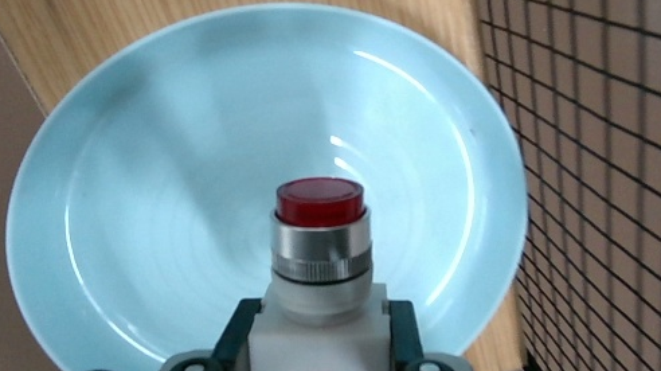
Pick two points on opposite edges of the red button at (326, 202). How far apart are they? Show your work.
Real size ≈ 2.2 cm
Edge pixels: (277, 202), (363, 202)
Apparent size = 363 − 277 = 86 px
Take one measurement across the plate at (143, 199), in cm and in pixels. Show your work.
Real size ≈ 17.2 cm
Edge pixels: (8, 213), (520, 162)
Apparent size = √((520 − 8)² + (213 − 162)²) = 515 px
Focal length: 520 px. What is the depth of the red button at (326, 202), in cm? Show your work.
Depth = focal length × real size / apparent size = 520 × 2.2 / 86 = 13.3 cm
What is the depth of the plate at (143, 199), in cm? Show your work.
Depth = focal length × real size / apparent size = 520 × 17.2 / 515 = 17.4 cm
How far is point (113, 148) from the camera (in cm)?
17.8
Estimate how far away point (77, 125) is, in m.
0.163
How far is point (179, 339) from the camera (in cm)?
21.0
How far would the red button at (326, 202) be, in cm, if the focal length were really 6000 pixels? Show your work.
Depth = focal length × real size / apparent size = 6000 × 2.2 / 86 = 153.5 cm
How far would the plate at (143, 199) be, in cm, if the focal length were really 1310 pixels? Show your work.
Depth = focal length × real size / apparent size = 1310 × 17.2 / 515 = 43.8 cm
